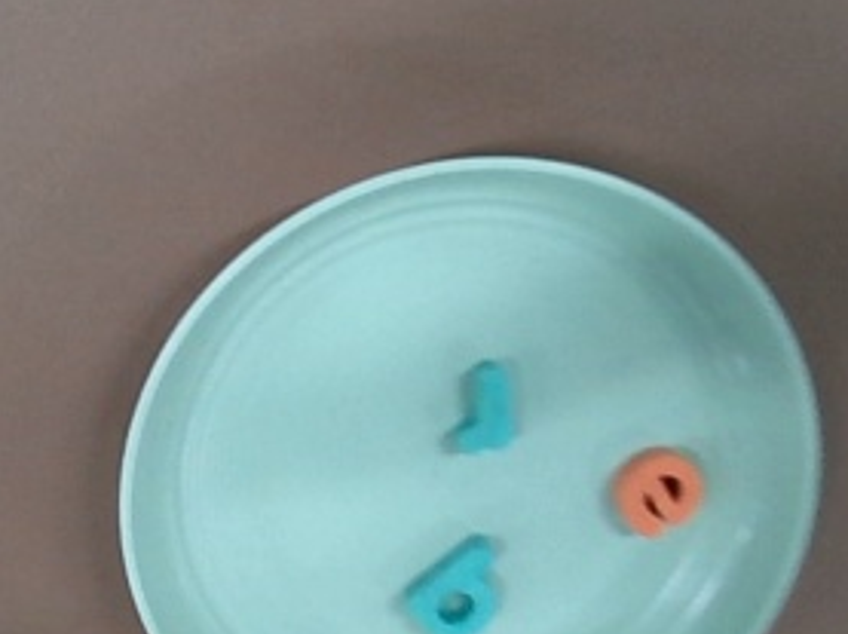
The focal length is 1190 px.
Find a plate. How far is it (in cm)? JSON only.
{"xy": [393, 577], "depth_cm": 36.0}
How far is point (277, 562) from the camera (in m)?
0.353
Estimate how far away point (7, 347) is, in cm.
33.3
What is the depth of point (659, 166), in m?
0.329
